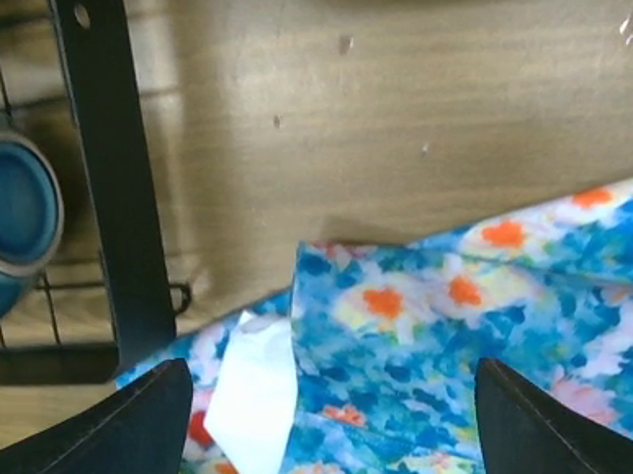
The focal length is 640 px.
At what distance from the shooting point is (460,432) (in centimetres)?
28.9

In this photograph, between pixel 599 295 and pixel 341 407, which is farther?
pixel 341 407

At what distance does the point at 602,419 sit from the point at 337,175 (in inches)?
6.44

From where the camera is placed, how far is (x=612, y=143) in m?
0.267

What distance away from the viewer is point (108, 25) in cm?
28.6

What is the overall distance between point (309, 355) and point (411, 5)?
0.161 m

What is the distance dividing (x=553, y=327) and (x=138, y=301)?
185mm

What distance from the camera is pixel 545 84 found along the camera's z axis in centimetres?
27.2

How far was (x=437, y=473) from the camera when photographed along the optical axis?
300mm

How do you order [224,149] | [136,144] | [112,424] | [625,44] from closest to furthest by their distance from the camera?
1. [112,424]
2. [625,44]
3. [136,144]
4. [224,149]

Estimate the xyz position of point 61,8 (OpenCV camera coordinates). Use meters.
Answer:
(-0.097, -0.087, 0.259)

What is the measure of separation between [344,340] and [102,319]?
15.1 centimetres

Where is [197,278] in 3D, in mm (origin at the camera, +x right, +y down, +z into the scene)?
(-62, 22, 340)

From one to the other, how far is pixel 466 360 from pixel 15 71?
0.880ft

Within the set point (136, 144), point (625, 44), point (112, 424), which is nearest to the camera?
point (112, 424)

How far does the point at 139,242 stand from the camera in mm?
296

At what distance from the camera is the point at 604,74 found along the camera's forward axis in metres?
0.264

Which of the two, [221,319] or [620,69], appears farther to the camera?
[221,319]

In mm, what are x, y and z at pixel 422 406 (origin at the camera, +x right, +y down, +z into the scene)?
(49, 78, 290)

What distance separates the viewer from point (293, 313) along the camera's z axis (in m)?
0.286

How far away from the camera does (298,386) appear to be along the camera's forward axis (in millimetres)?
313

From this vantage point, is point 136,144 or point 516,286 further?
point 136,144

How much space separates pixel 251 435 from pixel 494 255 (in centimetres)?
15.4
